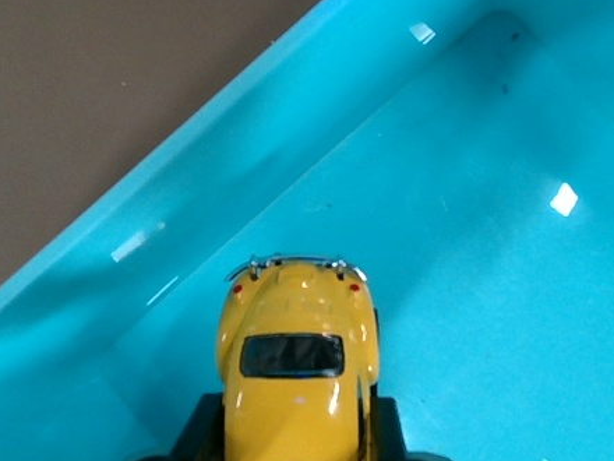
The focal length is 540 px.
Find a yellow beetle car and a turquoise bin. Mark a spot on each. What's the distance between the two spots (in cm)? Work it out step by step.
Yellow beetle car: at (297, 355), depth ≈ 13.0 cm
Turquoise bin: at (521, 118), depth ≈ 20.9 cm
Difference in the image plane ≈ 11.0 cm
Depth difference = 20.9 - 13.0 = 7.9 cm
Distance = sqrt(difference in the image plane^2 + depth difference^2) = sqrt(11.0^2 + 7.9^2) = 13.5 cm
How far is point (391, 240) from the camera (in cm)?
21.1
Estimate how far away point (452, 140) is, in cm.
21.0
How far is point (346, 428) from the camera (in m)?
0.129
